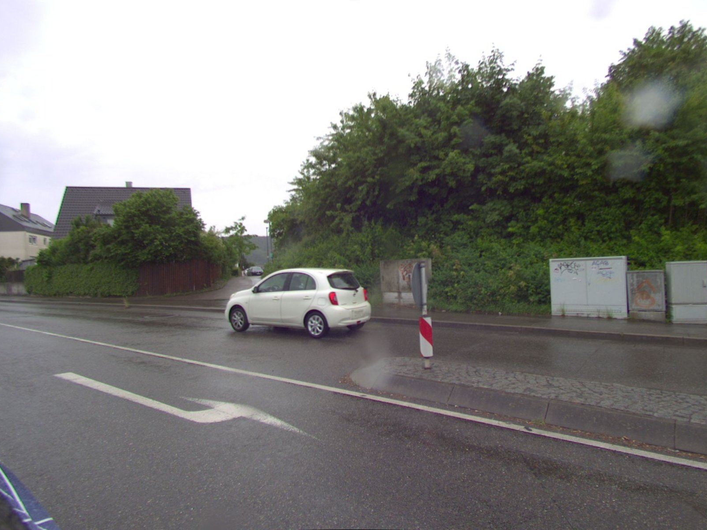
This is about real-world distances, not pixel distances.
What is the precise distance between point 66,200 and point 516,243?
126ft

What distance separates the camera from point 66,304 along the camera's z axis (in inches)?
862

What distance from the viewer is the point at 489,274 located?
44.0ft

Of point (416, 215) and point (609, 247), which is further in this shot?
point (416, 215)

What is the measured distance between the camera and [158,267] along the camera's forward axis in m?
22.9

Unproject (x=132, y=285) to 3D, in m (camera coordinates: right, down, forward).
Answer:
(-11.44, 1.02, 22.97)

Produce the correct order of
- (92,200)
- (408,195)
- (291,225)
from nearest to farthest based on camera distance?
(408,195), (291,225), (92,200)

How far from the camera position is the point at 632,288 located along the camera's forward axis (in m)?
10.9

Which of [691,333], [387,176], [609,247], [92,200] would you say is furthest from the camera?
[92,200]

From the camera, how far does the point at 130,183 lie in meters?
40.7

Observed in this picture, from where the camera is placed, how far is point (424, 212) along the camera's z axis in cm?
1776

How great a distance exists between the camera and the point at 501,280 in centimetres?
1333

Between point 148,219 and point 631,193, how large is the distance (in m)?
21.0

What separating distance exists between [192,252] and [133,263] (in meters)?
2.93

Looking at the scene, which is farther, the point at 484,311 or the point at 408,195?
the point at 408,195

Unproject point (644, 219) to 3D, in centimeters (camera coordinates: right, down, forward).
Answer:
(934, -141, 1406)

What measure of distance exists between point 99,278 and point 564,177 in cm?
2277

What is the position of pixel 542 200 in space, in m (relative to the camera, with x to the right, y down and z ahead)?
(6.64, -2.21, 15.38)

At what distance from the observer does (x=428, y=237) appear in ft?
55.5

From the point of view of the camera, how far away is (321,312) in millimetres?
9412

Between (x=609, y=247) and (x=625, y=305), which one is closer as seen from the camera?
(x=625, y=305)

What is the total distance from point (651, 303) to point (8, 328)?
17692 millimetres

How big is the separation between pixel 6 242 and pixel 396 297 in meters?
64.5
